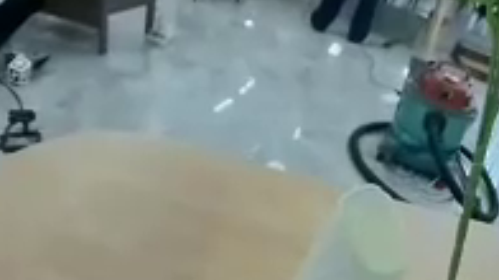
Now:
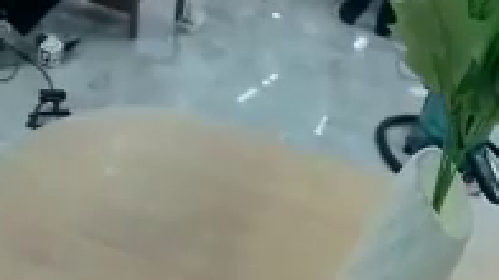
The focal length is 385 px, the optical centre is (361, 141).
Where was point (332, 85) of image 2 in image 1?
[305, 93]
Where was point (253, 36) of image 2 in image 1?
[225, 47]
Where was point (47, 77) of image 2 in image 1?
[16, 97]
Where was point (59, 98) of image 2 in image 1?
[29, 118]
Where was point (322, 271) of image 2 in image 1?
out of view
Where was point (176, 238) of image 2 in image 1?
[141, 266]
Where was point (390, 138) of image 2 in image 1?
[363, 147]
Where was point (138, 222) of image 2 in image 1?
[103, 252]
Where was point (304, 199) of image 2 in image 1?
[266, 221]
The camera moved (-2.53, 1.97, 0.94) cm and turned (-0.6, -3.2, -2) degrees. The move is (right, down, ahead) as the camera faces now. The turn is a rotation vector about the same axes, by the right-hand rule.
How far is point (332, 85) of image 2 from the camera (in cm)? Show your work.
Same point in image 1: (305, 93)
Lens distortion: small
Corrected for the turn = (305, 93) rotated by (0.6, 3.2, 2) degrees = (329, 88)
Parallax in x = 329 - 332 = -3 px, too small to triangulate
Estimated depth ≈ 197.8 cm
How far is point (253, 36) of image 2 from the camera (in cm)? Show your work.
Same point in image 1: (225, 47)
Lens distortion: too large to triangulate
Estimated depth ≈ 225.3 cm
